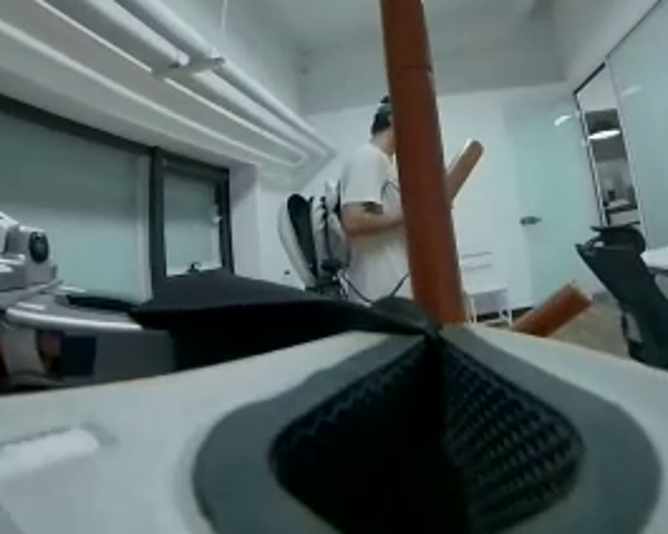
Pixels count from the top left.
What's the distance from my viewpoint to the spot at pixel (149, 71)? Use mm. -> Maybe 1801 millimeters.
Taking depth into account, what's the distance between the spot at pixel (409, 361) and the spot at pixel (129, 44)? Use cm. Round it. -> The distance is about 195 centimeters.
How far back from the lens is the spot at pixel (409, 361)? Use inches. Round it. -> I'd say 4 inches.
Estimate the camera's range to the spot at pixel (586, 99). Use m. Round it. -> I'd say 3.28 meters.
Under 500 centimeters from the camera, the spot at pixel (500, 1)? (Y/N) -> Y.
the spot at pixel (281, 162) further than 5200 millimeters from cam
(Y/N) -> N.
